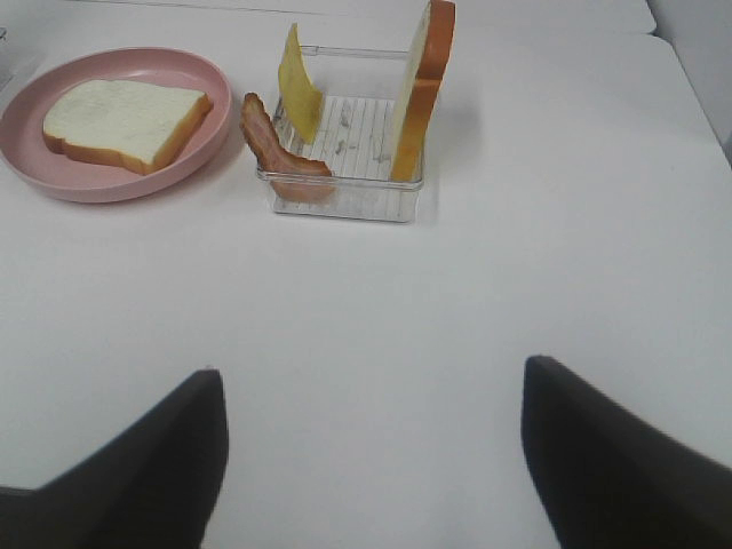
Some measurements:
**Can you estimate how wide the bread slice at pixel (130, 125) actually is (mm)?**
The bread slice at pixel (130, 125): about 127 mm.

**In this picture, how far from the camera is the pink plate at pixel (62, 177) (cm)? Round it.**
I'd say 49 cm.

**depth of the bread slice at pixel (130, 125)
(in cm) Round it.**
I'd estimate 51 cm.

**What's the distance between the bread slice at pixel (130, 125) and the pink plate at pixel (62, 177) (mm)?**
Roughly 73 mm.

